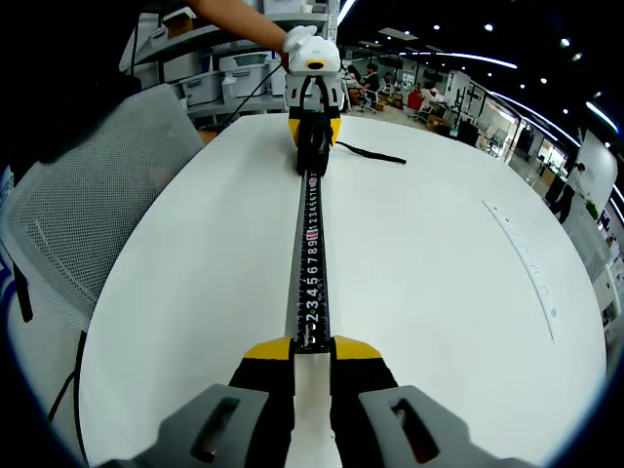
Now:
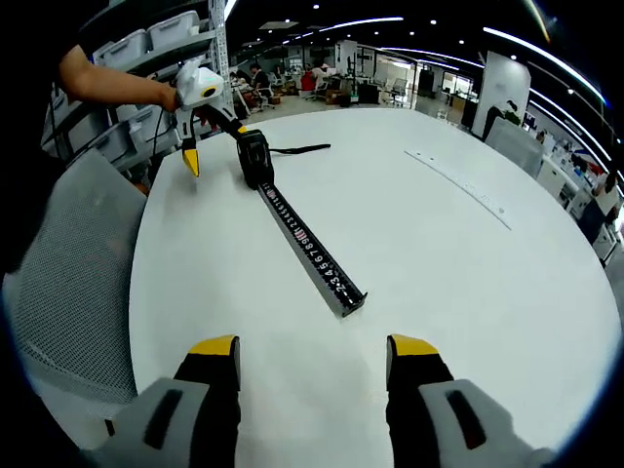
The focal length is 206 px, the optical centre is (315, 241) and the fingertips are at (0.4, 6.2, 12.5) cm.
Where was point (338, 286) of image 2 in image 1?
[311, 313]
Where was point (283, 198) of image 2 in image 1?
[320, 190]
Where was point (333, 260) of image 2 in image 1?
[325, 281]
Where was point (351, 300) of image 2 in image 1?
[314, 339]
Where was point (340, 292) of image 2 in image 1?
[307, 323]
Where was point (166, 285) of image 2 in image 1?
[169, 230]
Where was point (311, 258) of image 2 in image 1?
[304, 266]
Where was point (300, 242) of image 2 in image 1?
[306, 242]
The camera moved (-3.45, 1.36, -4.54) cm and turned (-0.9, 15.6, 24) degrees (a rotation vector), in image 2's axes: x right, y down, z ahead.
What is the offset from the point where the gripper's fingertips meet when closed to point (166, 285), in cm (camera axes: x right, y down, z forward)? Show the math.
Same point in image 1: (169, 230)
Lens distortion: large, but it has little effect on this depth
Without the rotation = (169, 230) rotated by (0.9, -15.6, -24) degrees = (74, 315)
Disparity in x = 74 - 166 = -92 px
Pixels from centre = 74 - 315 = -241 px
Depth = (focal length * move right - pixels from centre * move ahead) / disparity = (206 * (-3.45) - (-241) * (-4.54)) / (-92) = (-710.7 - 1094.14) / (-92) = -1804.84 / (-92) = 19.6 cm
Right of the camera ~ -18.0 cm
Down from the camera ~ 5.3 cm
Offset = (right, down, depth) - fingertips = (-18.0, 5.3, 19.6) - (0.4, 6.2, 12.5) = (-18.4, -0.9, 7.1) cm
If I closed now, would that point be between the fingertips? no
